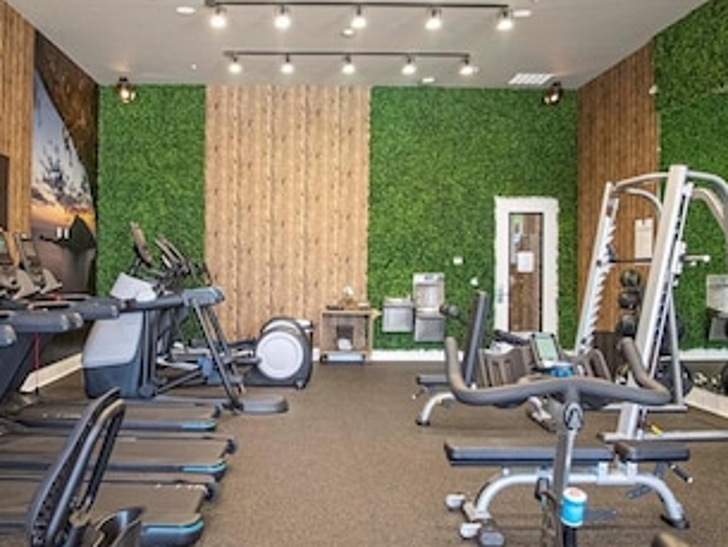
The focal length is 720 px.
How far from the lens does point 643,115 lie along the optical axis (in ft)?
26.9

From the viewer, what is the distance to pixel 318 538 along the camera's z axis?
3.46m

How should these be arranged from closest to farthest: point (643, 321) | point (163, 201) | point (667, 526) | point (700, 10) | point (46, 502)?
point (46, 502)
point (667, 526)
point (643, 321)
point (700, 10)
point (163, 201)

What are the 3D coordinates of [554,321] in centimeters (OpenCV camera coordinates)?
(258, 65, 1010)

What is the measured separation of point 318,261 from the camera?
9.73 meters

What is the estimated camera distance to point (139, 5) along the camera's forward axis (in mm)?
6511

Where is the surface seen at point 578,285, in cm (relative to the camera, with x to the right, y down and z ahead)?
(287, 16, 997)

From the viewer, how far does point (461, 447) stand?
3958 mm

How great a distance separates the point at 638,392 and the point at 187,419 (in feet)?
13.9

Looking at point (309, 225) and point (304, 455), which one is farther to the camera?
point (309, 225)

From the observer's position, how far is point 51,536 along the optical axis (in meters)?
1.70

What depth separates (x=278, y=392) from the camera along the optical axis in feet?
24.0

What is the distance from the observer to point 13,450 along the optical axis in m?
4.12

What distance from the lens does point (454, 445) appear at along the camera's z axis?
4.01 m

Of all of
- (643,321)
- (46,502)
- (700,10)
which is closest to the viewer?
(46,502)

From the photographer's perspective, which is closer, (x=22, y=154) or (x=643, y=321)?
(x=643, y=321)

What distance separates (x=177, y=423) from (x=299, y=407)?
1679 mm

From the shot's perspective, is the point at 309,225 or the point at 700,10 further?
the point at 309,225

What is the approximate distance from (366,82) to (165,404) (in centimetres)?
557

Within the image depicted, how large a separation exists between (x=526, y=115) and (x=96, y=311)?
7196 millimetres

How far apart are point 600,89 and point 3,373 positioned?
25.5 ft

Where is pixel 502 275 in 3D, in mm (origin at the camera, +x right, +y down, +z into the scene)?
(1870, 29, 10067)

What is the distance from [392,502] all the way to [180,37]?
5.53 meters
